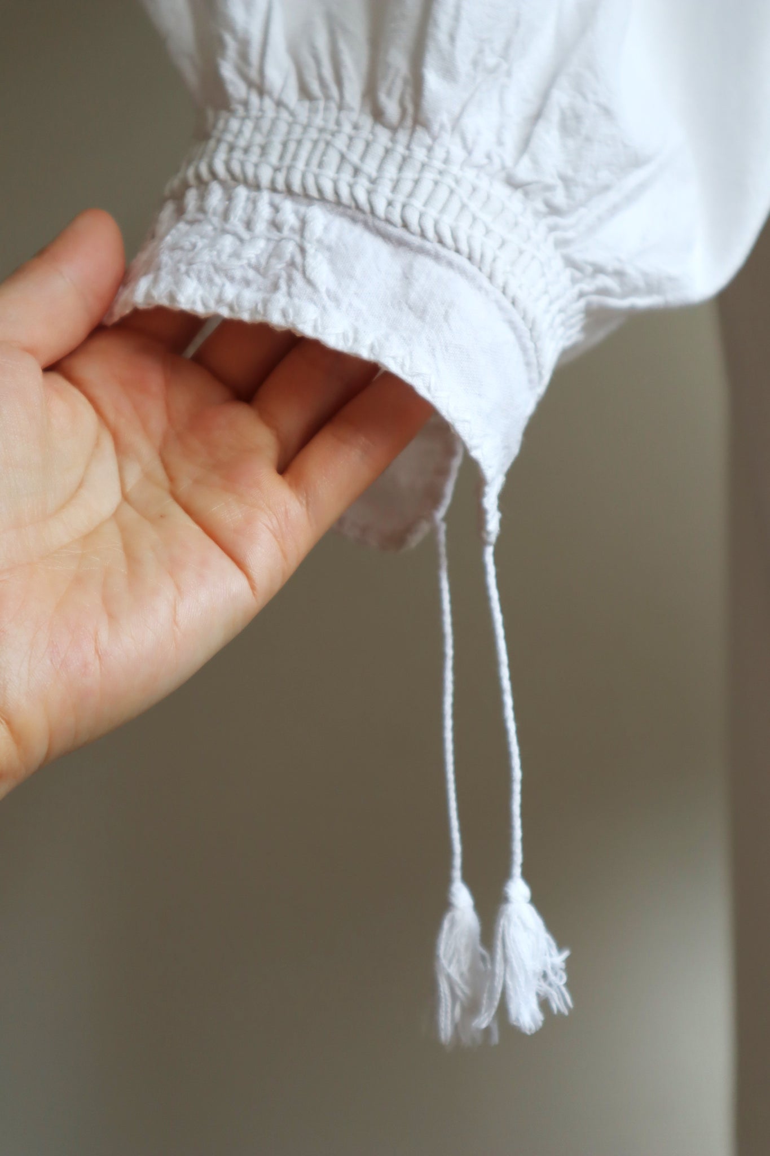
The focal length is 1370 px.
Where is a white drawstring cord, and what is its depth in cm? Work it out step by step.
Pixel: (458, 914)
Opposite edges: (440, 517), (463, 1040)
Span in pixels = sqrt((463 - 440)^2 + (1040 - 517)^2) = 524 px
Real span ≈ 13.1 cm
Depth = focal length * real span / span in pixels = 1370 * 13.1 / 524 = 34.2 cm
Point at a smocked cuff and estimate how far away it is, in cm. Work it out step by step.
Pixel: (370, 277)
Opposite edges: (194, 146), (533, 402)
Span in pixels = sqrt((533 - 194)^2 + (402 - 146)^2) = 425 px
Real span ≈ 9.3 cm
Depth = focal length * real span / span in pixels = 1370 * 9.3 / 425 = 30.0 cm
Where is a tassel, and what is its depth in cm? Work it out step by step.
Pixel: (517, 914)
Opposite edges: (489, 494), (527, 1030)
Span in pixels = sqrt((527 - 489)^2 + (1030 - 494)^2) = 537 px
Real span ≈ 12.7 cm
Depth = focal length * real span / span in pixels = 1370 * 12.7 / 537 = 32.4 cm
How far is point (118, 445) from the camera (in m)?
0.343
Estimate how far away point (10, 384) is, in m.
0.322
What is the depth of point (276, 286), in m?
0.299
